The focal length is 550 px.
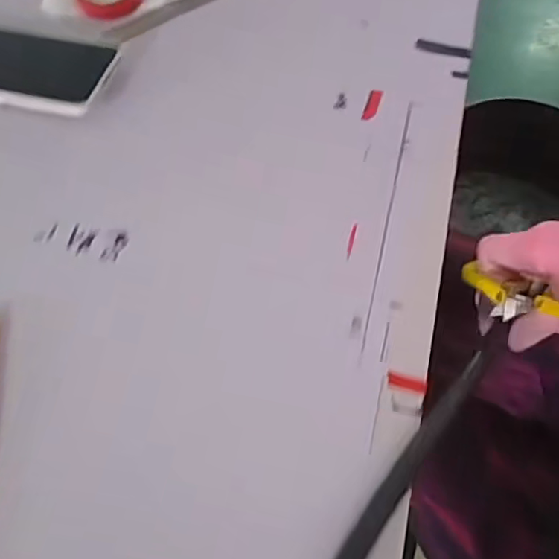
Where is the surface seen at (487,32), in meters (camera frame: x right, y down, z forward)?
(0.564, -0.673, 1.460)

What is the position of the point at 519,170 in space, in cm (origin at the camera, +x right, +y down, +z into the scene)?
(51.8, -23.9, 117.5)

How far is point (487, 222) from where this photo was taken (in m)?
1.17

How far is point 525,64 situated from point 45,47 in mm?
1353

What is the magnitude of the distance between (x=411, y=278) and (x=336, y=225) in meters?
0.11

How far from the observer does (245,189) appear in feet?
1.89

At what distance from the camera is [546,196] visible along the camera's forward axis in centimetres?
119.0

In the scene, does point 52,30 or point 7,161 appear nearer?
point 52,30

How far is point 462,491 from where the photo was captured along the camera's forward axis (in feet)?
1.46

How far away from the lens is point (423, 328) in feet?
1.61

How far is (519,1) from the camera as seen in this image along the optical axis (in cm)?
147.3

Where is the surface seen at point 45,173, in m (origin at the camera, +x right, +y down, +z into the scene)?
(-0.230, -0.105, 0.545)

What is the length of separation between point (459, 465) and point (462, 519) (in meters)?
0.04

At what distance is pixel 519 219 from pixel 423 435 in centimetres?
90.7

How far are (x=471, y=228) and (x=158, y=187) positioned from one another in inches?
33.29

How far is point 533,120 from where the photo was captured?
1.14m

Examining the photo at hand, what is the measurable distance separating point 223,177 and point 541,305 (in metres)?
0.34

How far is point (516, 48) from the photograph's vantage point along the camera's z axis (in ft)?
4.78

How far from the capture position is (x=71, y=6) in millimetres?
498
